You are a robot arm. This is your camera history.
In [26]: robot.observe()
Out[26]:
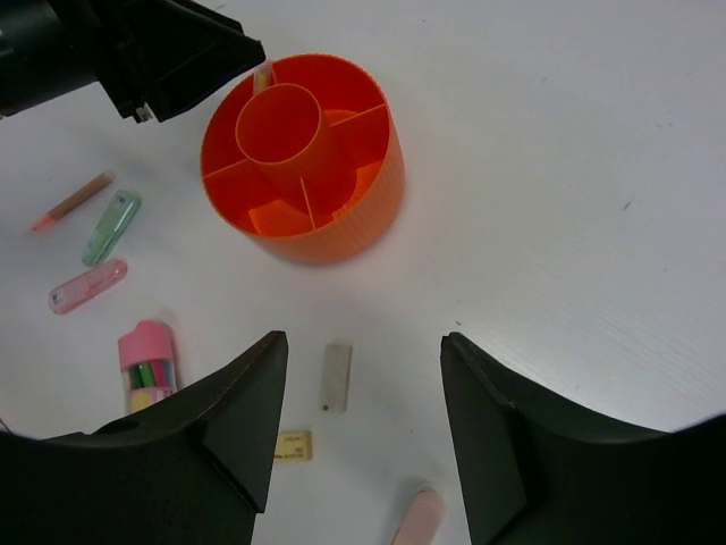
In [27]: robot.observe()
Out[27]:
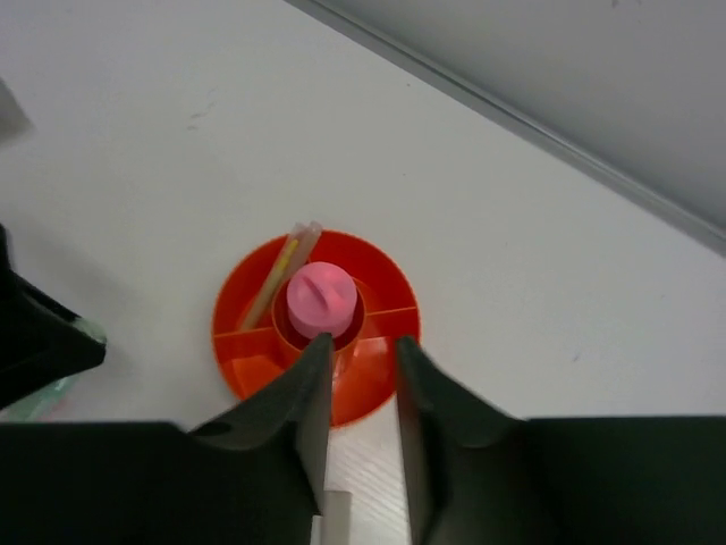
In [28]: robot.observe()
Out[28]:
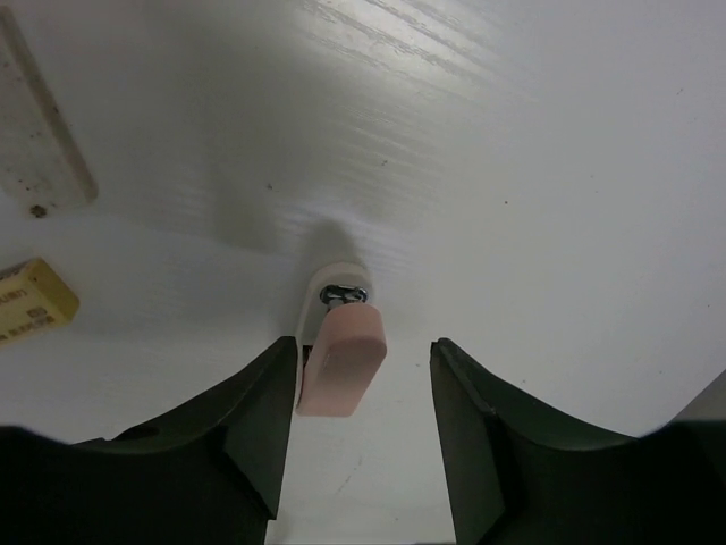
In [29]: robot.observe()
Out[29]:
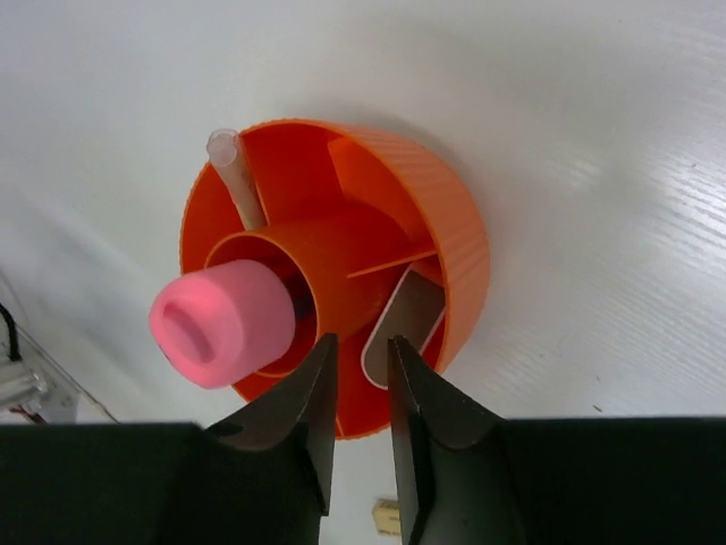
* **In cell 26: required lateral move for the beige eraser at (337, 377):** left
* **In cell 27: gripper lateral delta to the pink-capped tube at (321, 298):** left 2.5 cm
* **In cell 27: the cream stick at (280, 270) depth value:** 34.0 cm
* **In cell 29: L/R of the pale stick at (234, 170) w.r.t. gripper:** left
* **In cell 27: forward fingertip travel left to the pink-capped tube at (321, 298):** 7.9 cm
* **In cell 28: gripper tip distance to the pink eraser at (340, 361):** 1.4 cm
